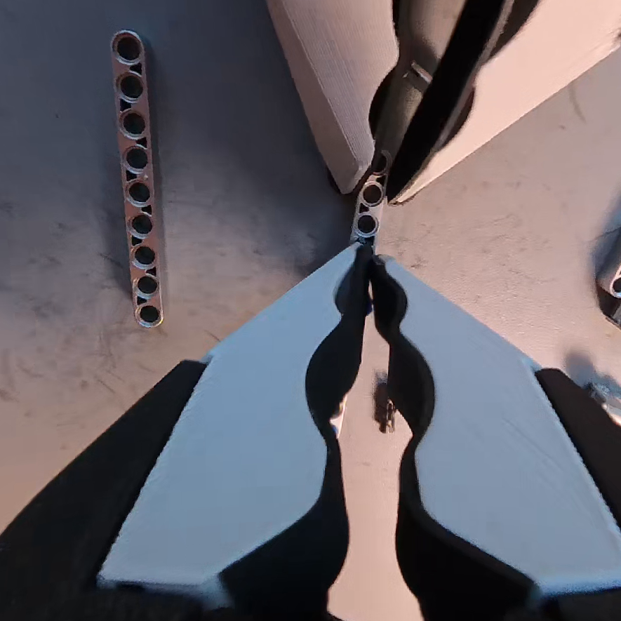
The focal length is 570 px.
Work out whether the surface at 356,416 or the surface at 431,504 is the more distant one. The surface at 356,416
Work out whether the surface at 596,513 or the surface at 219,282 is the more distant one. The surface at 219,282
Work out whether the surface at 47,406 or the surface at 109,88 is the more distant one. The surface at 47,406
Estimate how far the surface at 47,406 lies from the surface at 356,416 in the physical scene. ~9.1 centimeters
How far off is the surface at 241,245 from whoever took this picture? ~15.9 centimeters
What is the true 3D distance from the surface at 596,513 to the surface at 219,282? ~11.7 centimeters
